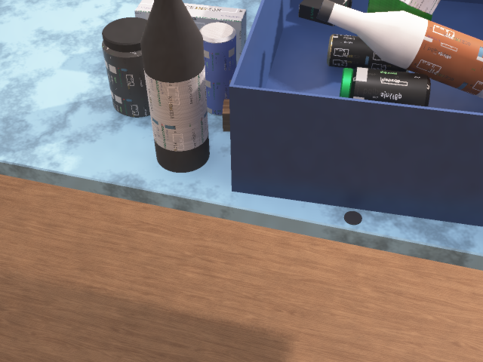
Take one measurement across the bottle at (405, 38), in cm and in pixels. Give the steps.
Physical size ~ 7.3 cm
Opposite edges: (396, 65), (415, 15)
Size in pixels = sqrt((415 - 396)**2 + (65 - 15)**2) = 53 px
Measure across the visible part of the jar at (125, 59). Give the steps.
Physical size ~ 14.2 cm
Opposite edges: (124, 18), (127, 115)
Size in pixels = sqrt((127 - 124)**2 + (115 - 18)**2) = 97 px
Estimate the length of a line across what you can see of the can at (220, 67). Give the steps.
Physical size ~ 10.9 cm
Opposite edges: (216, 23), (224, 98)
Size in pixels = sqrt((224 - 216)**2 + (98 - 23)**2) = 75 px
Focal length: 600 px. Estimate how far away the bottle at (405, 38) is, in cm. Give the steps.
Distance from the camera = focal length * physical size / size in pixels = 600 * 7.3 / 53 = 82.6 cm
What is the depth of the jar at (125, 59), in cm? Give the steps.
Distance from the camera = focal length * physical size / size in pixels = 600 * 14.2 / 97 = 87.8 cm
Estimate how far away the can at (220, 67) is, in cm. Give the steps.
Distance from the camera = focal length * physical size / size in pixels = 600 * 10.9 / 75 = 87.2 cm
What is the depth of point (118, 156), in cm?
85.1
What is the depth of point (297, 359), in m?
1.660
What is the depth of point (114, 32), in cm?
84.3
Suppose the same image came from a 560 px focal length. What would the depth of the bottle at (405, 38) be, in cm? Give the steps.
Distance from the camera = focal length * physical size / size in pixels = 560 * 7.3 / 53 = 77.1 cm
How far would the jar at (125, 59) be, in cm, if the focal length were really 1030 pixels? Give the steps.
Distance from the camera = focal length * physical size / size in pixels = 1030 * 14.2 / 97 = 150.8 cm
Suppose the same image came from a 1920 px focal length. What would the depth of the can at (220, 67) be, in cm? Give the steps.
Distance from the camera = focal length * physical size / size in pixels = 1920 * 10.9 / 75 = 279.0 cm
